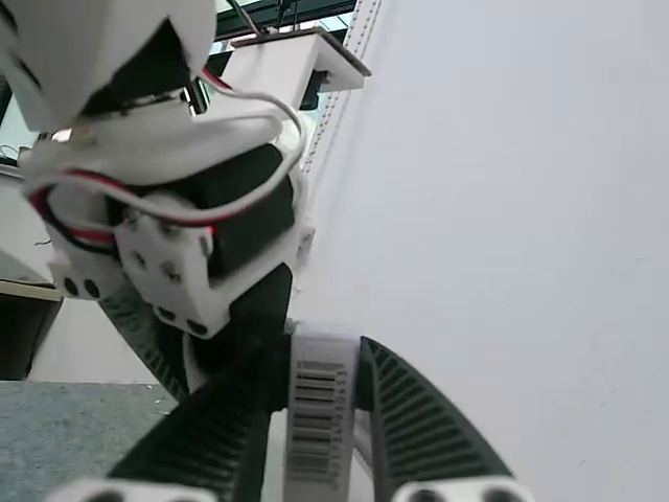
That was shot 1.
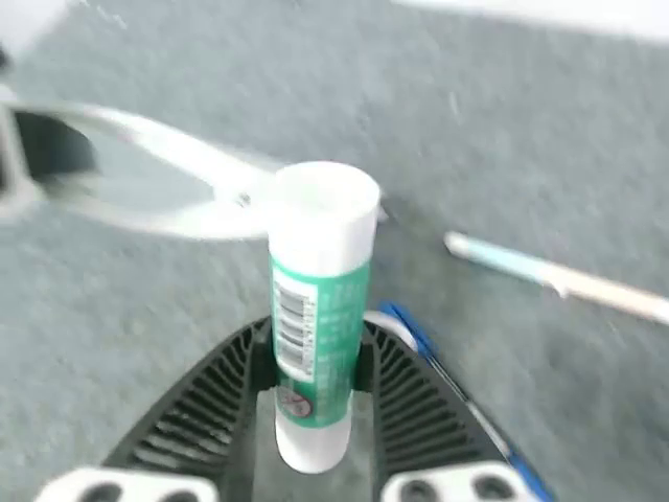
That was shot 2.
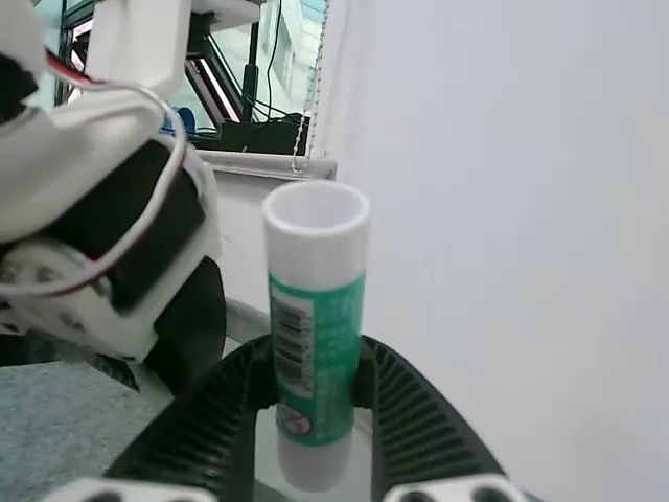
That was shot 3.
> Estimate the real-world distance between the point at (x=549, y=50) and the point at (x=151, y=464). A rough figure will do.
42 centimeters
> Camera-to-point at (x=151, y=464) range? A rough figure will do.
8 centimeters
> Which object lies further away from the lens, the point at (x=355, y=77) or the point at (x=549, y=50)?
The point at (x=355, y=77)
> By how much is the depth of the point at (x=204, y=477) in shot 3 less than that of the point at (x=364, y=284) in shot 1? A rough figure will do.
44 centimeters
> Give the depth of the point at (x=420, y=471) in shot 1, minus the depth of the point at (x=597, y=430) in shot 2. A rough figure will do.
-17 centimeters
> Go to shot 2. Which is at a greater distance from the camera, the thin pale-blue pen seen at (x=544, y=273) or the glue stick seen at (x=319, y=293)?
The thin pale-blue pen
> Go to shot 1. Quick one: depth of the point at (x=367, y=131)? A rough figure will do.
58 centimeters
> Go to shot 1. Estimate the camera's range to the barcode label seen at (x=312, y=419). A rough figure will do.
12 centimeters
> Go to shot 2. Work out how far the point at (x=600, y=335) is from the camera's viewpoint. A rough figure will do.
28 centimeters
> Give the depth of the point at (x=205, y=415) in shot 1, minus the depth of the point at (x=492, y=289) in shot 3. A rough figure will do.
-33 centimeters
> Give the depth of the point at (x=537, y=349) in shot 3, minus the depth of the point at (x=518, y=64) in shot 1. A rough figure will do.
-9 centimeters
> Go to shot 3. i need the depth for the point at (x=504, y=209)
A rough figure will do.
41 centimeters
